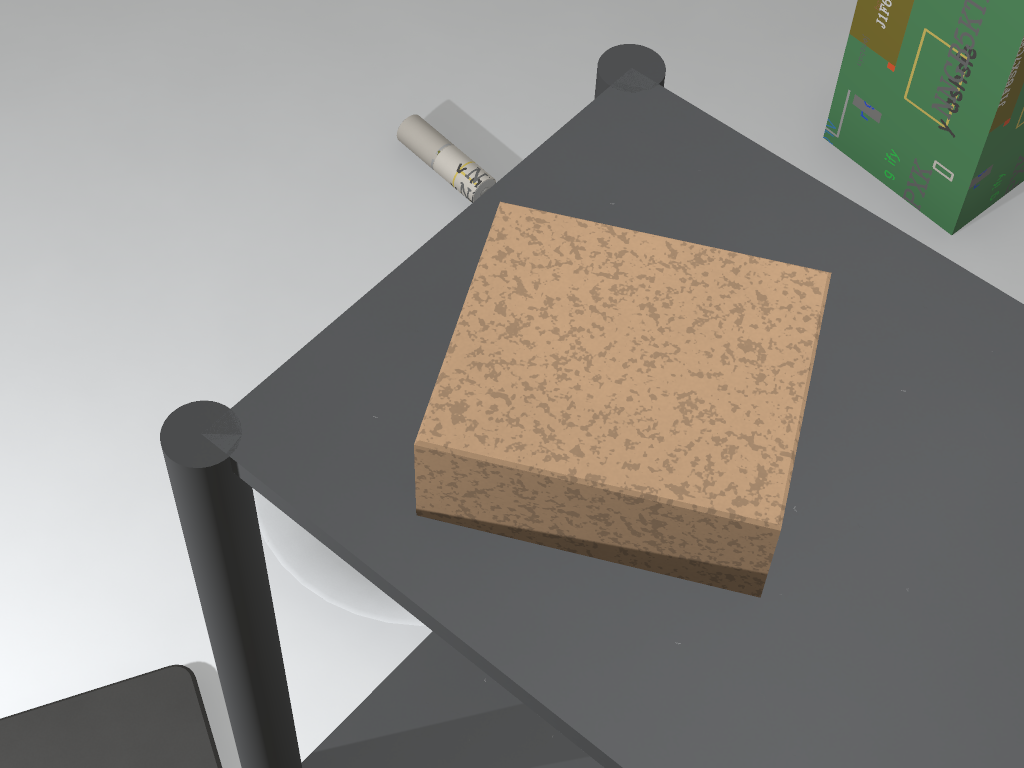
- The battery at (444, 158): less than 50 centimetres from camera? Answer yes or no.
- No.
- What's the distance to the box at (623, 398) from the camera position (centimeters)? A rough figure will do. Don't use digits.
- Thirty-five centimetres.
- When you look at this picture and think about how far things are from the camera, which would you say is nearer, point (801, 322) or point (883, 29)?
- Point (801, 322).
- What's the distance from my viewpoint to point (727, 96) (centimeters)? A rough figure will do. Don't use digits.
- One hundred two centimetres.
